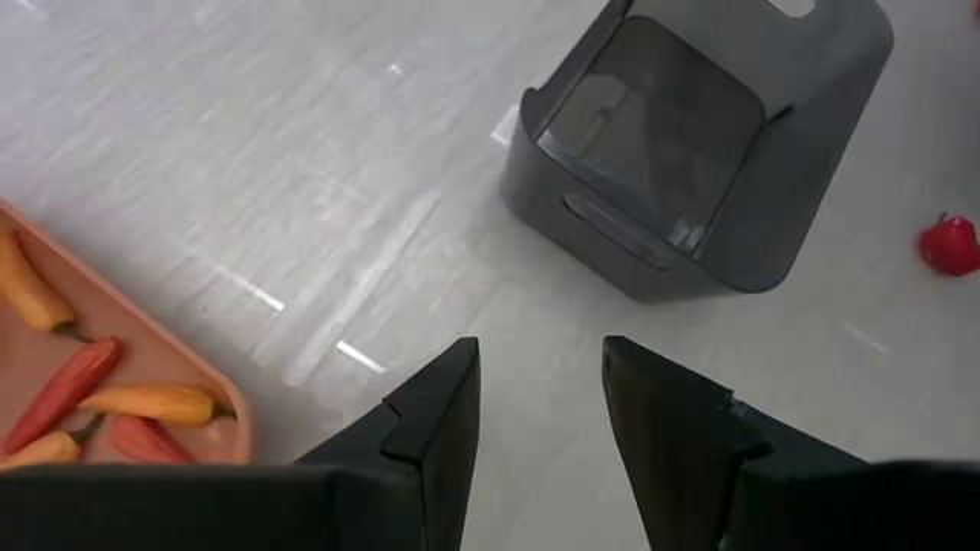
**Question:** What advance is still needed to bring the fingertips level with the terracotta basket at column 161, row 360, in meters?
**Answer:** 0.105

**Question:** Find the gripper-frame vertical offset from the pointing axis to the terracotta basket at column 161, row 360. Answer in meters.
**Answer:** down by 0.057

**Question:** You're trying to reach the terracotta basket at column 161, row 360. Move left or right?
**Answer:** left

